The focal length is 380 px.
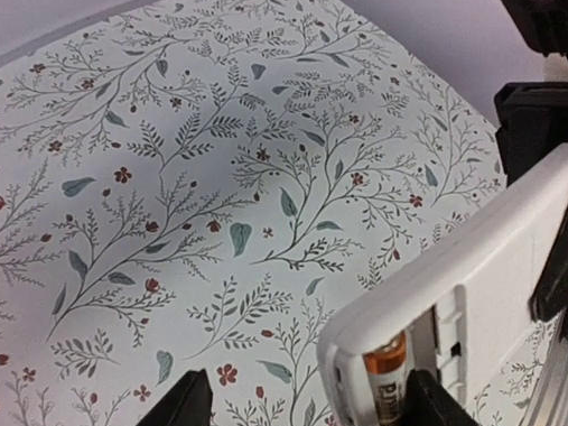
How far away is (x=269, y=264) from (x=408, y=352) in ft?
0.87

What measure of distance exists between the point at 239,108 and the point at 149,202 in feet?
0.50

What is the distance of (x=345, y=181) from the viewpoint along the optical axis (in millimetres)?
405

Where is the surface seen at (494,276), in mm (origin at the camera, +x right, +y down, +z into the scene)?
(52, 16, 85)

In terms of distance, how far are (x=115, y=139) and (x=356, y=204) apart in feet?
0.84

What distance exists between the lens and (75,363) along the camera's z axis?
251 millimetres

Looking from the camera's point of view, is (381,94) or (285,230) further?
(381,94)

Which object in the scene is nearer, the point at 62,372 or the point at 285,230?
the point at 62,372

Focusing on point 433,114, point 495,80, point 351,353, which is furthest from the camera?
point 495,80

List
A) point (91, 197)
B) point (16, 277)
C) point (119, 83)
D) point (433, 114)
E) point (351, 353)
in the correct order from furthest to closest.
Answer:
point (433, 114) > point (119, 83) > point (91, 197) > point (16, 277) > point (351, 353)

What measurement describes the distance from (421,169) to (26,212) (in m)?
0.43

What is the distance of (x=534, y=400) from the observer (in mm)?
334

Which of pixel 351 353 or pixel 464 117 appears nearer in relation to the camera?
pixel 351 353

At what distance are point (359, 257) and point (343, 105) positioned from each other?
20.2 cm

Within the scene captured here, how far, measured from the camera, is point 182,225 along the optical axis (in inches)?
13.05

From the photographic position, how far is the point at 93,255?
29.6cm

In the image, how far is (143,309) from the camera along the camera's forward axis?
0.29 meters

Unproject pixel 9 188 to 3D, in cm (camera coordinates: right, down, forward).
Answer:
(-25.8, -1.9, 29.6)

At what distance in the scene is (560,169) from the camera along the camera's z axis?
102mm

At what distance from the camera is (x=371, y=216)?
15.44 inches

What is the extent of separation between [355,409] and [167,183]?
306 millimetres

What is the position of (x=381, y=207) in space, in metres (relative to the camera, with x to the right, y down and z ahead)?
(0.104, -0.005, 0.401)

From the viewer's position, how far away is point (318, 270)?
347mm
